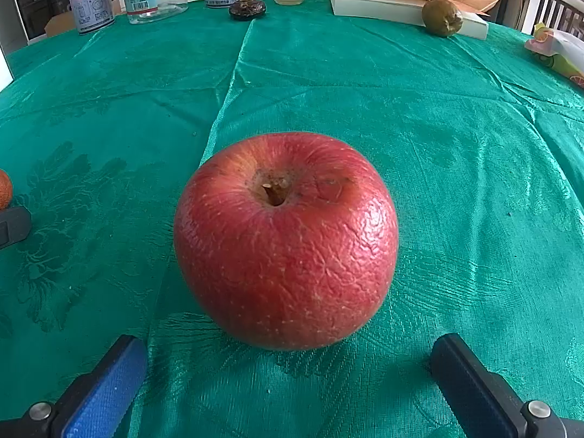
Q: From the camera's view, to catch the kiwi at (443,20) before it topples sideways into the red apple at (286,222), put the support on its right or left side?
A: left
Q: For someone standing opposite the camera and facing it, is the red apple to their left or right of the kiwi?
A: right
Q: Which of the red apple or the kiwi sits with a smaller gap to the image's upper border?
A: the kiwi
